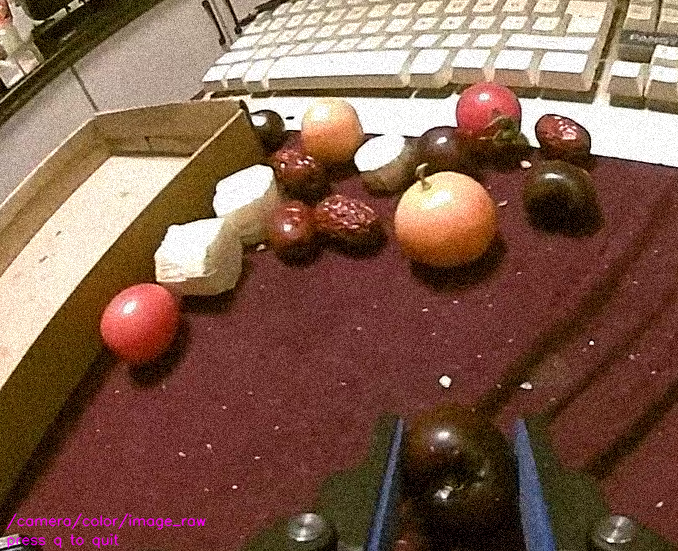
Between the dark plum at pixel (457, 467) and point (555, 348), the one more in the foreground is the dark plum at pixel (457, 467).
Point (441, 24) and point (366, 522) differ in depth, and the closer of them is point (366, 522).
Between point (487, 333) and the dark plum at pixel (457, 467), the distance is 6.7 cm.
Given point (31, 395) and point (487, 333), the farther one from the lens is point (31, 395).
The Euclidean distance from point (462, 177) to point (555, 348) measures 6.8 cm.
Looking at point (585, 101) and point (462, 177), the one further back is point (585, 101).
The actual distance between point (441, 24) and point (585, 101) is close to 10.9 cm.
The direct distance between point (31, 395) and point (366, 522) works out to 18.9 cm.
